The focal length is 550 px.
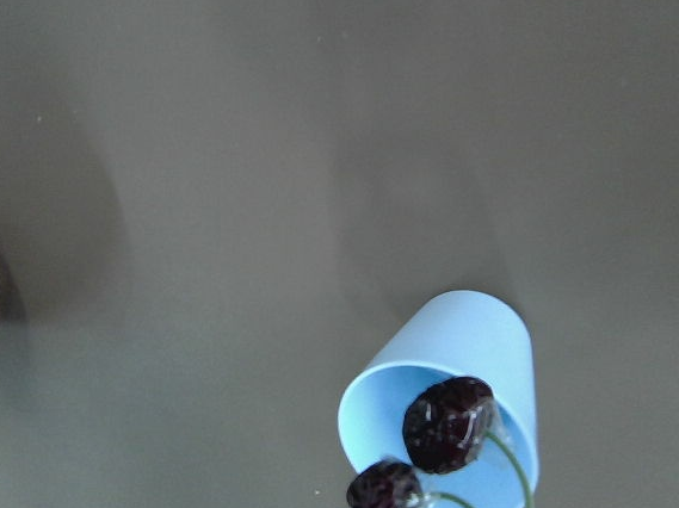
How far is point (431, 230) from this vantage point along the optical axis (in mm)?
265

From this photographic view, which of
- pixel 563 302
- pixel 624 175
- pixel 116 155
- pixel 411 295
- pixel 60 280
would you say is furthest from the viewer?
pixel 60 280

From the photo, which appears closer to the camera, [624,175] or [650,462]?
[624,175]

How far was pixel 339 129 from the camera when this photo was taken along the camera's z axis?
265mm

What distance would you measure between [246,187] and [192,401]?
0.173 meters

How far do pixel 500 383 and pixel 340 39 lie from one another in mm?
162

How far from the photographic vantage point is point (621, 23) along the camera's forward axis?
0.203m

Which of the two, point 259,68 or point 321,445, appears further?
point 321,445

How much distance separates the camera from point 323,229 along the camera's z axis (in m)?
0.290

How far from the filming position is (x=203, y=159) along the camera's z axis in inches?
12.00

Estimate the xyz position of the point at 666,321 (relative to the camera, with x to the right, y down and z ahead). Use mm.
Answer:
(140, 29, 237)

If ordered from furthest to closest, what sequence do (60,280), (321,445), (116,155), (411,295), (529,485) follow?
(60,280), (321,445), (116,155), (411,295), (529,485)

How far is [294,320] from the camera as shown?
322 mm

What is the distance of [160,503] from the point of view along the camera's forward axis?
1.491ft

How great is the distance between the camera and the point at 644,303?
0.238 m

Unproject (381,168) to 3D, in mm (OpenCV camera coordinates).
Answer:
(20, -41, 263)

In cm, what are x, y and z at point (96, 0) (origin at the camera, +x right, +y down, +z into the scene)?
(-13.1, -13.7, 29.3)

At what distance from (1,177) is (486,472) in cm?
36.2

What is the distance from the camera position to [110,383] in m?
0.421

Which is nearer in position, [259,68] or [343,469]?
[259,68]

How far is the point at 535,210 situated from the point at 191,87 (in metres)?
0.184

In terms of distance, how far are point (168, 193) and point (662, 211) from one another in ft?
0.831

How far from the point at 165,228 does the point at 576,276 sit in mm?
232
